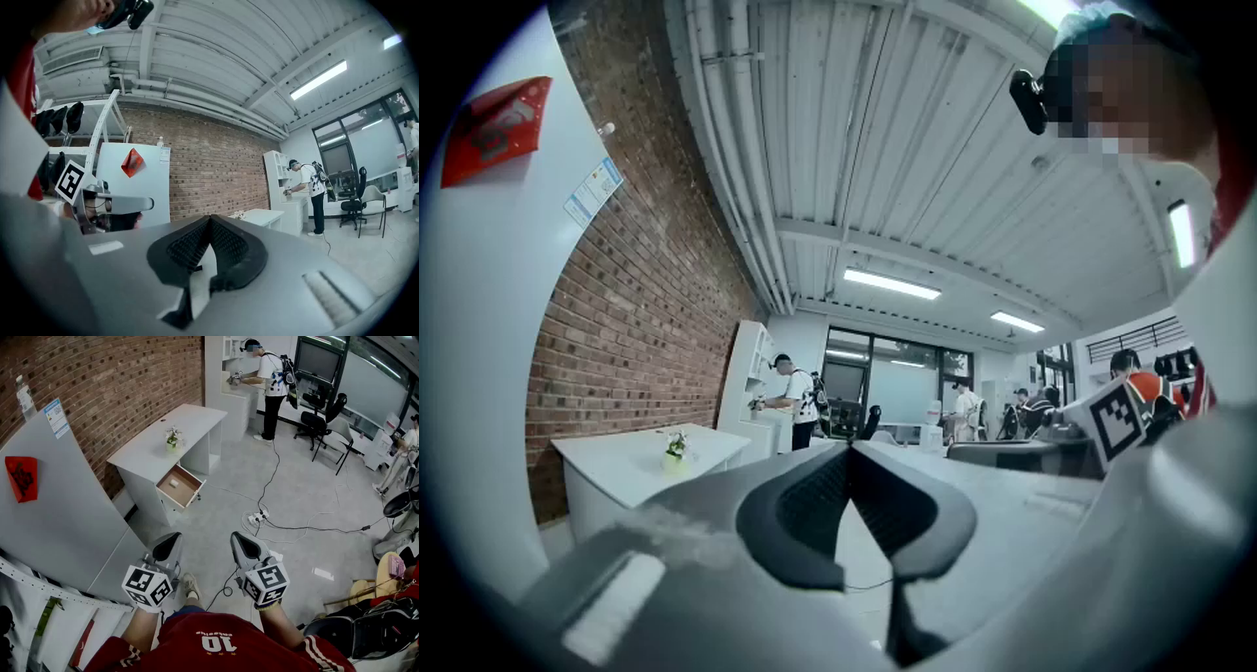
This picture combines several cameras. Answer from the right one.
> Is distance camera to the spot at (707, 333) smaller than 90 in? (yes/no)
yes
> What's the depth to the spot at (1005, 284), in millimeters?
2199 mm or so.
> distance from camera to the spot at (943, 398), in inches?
Approximately 154 in.
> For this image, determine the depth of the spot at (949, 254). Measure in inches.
81 in.
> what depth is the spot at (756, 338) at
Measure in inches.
The camera is 86 in from the spot at (756, 338).
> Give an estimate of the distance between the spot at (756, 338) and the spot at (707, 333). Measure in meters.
I get 0.61 m.
